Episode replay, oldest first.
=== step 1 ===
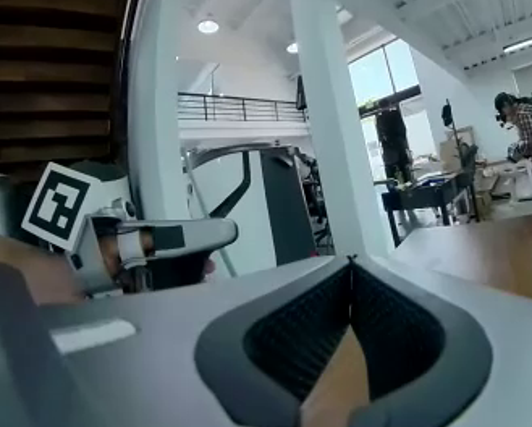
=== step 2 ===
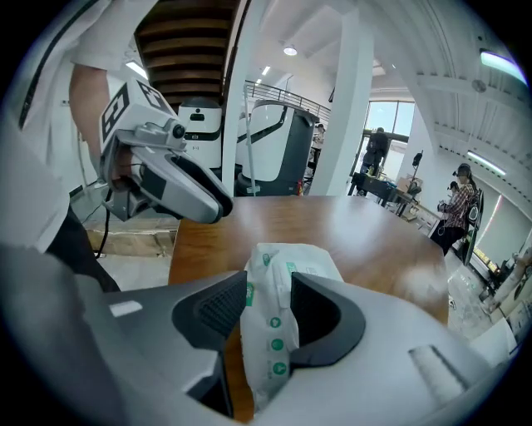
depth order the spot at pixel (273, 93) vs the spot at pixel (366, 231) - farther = spot at pixel (273, 93)
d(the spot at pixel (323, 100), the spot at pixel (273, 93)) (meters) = 2.7
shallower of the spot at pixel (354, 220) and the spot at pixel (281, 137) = spot at pixel (354, 220)
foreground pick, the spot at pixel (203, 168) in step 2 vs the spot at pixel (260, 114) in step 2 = spot at pixel (203, 168) in step 2
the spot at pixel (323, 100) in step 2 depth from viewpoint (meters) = 5.2
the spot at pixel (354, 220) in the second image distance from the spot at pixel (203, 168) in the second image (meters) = 0.5
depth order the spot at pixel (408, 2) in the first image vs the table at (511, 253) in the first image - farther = spot at pixel (408, 2) in the first image
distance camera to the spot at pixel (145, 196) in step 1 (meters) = 1.5
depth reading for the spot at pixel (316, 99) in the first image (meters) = 1.3
